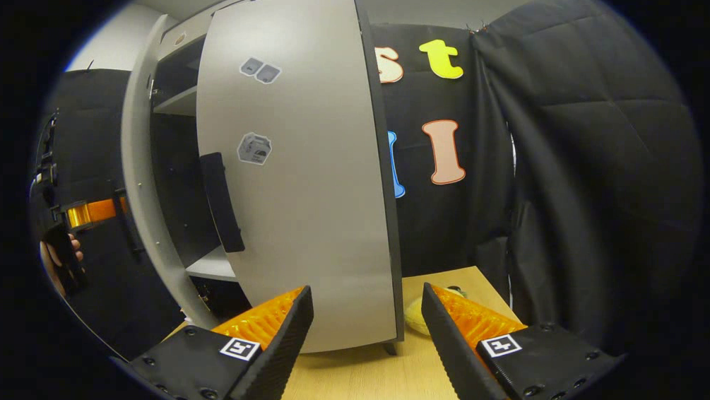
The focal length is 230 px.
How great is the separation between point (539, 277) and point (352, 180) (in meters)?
0.881

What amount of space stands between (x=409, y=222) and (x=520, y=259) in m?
0.531

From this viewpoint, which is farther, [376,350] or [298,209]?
[376,350]

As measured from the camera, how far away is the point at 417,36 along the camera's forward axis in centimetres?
78.5

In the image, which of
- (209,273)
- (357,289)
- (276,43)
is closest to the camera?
(276,43)

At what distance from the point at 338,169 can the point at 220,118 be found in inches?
7.58

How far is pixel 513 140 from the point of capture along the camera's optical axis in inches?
30.22

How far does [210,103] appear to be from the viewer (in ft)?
0.806

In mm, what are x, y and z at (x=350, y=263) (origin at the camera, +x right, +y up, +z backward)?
(-7, -113, -336)

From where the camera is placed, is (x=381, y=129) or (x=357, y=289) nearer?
(x=381, y=129)

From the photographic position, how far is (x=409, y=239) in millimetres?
917

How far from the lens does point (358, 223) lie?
0.323 metres

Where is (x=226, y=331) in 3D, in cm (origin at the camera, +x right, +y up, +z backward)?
(-6.4, -7.2, -7.8)

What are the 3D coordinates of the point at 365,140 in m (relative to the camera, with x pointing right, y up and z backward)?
(0.014, 0.091, -0.295)

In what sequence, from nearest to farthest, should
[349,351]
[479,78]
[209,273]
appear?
[209,273] → [349,351] → [479,78]

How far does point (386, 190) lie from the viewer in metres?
0.312

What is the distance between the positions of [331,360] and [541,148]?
1.048m

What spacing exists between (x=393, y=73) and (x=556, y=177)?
31.42 inches

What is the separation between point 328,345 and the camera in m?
0.377

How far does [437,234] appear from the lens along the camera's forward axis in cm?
93.1

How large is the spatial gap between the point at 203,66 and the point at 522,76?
1.024 metres

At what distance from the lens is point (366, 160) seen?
0.989 feet

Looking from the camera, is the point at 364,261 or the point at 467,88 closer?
the point at 364,261
